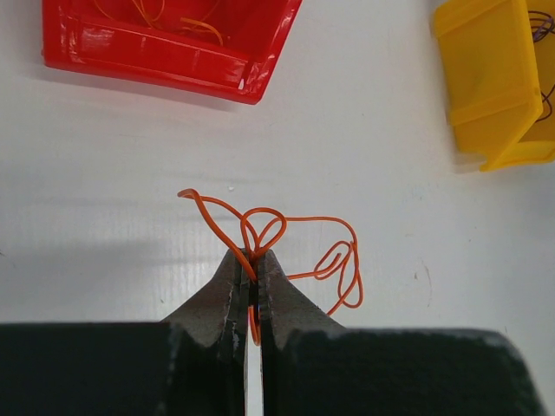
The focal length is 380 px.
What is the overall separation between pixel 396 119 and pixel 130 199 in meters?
0.249

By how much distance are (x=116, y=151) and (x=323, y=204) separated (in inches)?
6.10

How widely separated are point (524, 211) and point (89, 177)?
0.454 m

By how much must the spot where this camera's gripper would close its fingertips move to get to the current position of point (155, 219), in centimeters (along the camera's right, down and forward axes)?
(-6.6, -1.3, 7.8)

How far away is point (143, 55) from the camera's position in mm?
195

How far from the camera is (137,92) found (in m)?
0.230

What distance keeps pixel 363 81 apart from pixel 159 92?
184 millimetres

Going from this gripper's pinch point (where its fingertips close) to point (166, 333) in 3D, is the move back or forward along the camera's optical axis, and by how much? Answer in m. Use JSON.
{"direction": "back", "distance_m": 0.116}

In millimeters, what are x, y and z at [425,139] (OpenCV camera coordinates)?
(141, -65, 367)

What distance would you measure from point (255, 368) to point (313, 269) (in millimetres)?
82

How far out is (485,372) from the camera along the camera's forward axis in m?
0.031

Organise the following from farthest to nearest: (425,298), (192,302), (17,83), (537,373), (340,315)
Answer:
(537,373) > (425,298) > (340,315) > (17,83) > (192,302)

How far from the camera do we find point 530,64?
1.089ft

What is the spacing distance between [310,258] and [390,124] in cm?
15.2

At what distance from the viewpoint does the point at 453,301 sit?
35.8cm

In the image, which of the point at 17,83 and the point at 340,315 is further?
the point at 340,315

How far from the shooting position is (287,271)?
27.2 centimetres

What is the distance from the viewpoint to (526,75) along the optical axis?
335 millimetres

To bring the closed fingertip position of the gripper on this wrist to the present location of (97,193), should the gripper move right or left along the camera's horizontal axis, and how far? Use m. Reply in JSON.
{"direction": "left", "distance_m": 0.095}

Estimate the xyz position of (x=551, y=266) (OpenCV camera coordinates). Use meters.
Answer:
(0.325, 0.069, 0.454)

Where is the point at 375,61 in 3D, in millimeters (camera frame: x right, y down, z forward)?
(89, -134, 346)

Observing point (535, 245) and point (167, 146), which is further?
point (535, 245)

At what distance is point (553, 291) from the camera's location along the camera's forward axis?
0.449 meters

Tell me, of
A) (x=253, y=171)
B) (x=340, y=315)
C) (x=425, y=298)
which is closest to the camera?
(x=253, y=171)

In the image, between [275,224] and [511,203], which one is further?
[511,203]

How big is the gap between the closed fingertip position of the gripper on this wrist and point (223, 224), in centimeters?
10.5

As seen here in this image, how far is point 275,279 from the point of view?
106mm
